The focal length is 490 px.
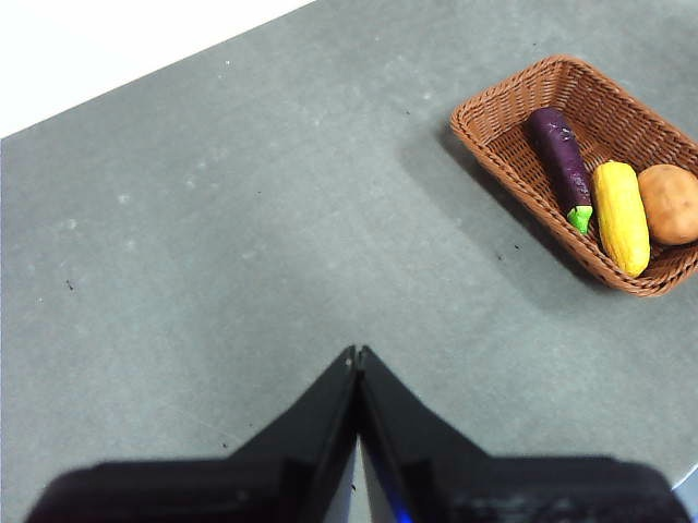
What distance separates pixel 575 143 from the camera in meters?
0.57

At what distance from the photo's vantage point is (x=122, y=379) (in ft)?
1.63

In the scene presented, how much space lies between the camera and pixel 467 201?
1.915 feet

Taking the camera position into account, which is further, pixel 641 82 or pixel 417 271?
pixel 641 82

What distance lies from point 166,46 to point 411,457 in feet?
2.54

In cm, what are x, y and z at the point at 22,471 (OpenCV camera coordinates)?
(-30.9, 19.3, 45.6)

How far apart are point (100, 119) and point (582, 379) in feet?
2.24

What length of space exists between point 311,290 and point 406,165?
204 millimetres

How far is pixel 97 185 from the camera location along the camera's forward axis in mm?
627

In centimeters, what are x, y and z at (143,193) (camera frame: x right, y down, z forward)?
(-26.5, -8.6, 61.7)

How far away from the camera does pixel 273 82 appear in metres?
0.71

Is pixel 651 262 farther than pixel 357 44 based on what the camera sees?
No

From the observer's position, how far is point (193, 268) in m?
0.56

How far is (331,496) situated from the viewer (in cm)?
9.1

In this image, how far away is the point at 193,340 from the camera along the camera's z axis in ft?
1.69

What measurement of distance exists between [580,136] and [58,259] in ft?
2.11

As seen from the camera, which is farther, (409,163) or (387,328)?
(409,163)
